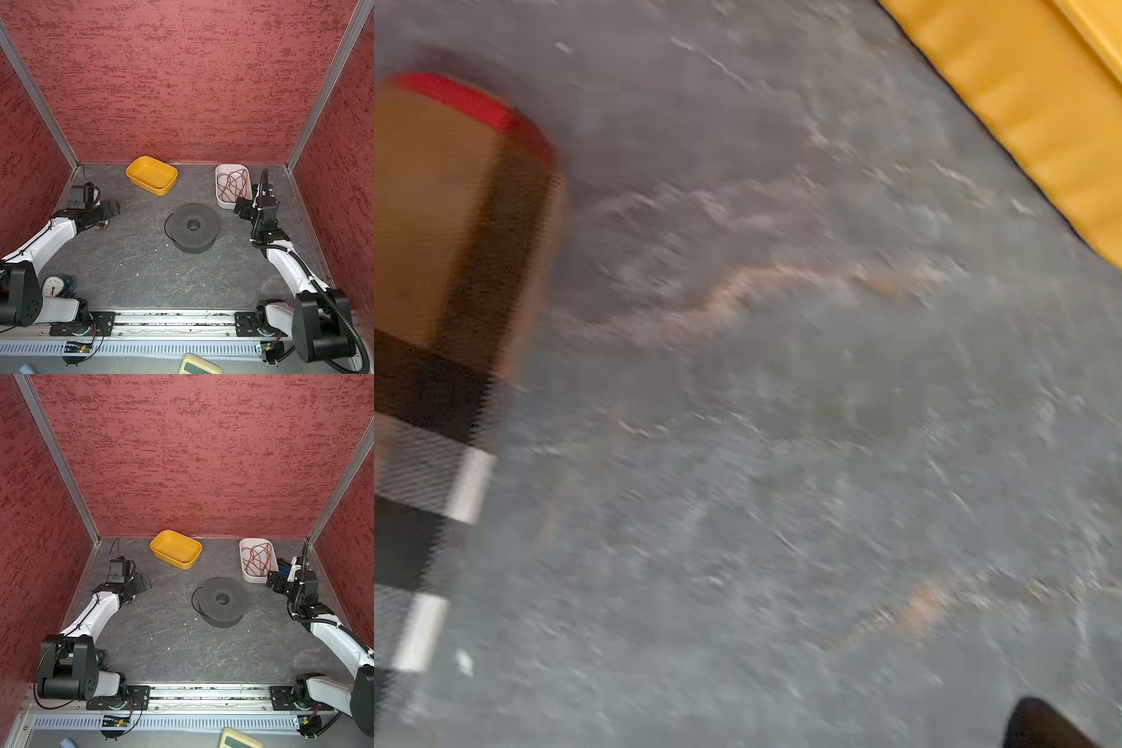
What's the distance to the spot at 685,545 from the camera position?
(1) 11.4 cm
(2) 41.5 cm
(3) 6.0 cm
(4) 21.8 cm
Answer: (4)
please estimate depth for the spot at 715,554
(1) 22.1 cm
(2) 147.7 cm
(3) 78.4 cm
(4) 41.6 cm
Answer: (1)
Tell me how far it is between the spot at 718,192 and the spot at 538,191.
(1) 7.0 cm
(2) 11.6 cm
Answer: (1)
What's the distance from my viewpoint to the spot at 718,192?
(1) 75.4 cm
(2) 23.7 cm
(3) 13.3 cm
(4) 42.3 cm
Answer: (2)
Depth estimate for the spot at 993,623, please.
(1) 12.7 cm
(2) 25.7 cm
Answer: (2)
